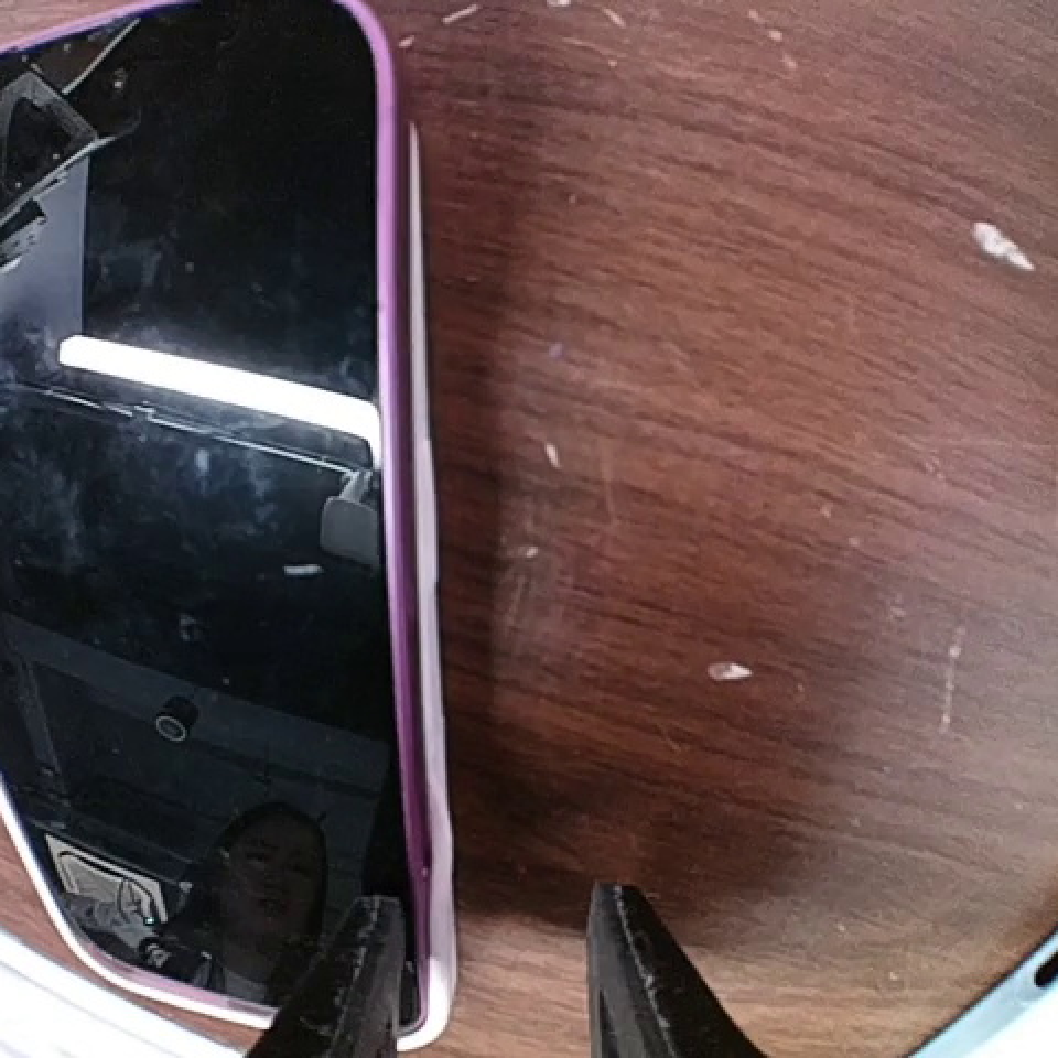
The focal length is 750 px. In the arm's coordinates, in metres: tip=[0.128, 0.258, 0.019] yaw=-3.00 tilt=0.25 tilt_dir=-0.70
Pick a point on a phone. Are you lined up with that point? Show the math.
Phone: at (146, 230)
Going straight down, the gripper lands at: (511, 871)
Error right in the picture ~ -0.032 m
Error up in the picture ~ 0.088 m
Picture right, in the arm's axes = (cos(yaw), sin(yaw)) = (cos(-3.00), sin(-3.00)) = (-0.990, -0.141)
Picture up, in the arm's axes = (-sin(yaw), cos(yaw)) = (0.141, -0.990)
Move = error right * picture right + error up * picture up = -0.032 * (-0.990, -0.141) + 0.088 * (0.141, -0.990) = (0.044, -0.083) m
Target = tip + move = (0.128, 0.258) + (0.044, -0.083) = (0.172, 0.175) m
Distance to move = sqrt(0.044**2 + (-0.083)**2) = 0.094 m
Lined up (within 0.02 m)? 0.094 >= 0.02, so no
